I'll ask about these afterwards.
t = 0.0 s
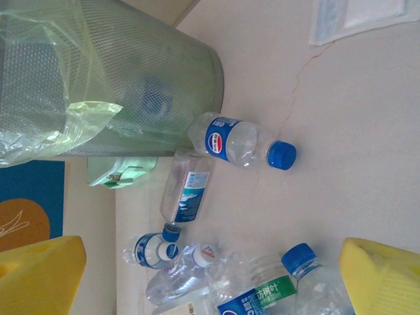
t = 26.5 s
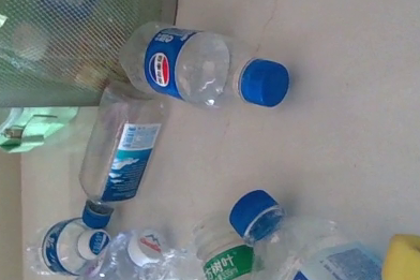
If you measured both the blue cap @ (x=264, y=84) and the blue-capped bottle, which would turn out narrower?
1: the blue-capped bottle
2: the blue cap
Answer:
2
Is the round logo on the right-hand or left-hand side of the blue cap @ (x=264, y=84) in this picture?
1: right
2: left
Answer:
2
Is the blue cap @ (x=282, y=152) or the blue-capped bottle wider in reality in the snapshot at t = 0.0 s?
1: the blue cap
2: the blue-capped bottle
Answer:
2
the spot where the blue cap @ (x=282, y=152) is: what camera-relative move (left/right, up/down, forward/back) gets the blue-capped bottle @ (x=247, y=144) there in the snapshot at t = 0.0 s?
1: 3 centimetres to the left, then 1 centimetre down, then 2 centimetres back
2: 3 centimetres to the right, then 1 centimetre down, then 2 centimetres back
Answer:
2
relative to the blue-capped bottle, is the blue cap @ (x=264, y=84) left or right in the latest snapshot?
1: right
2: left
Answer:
1
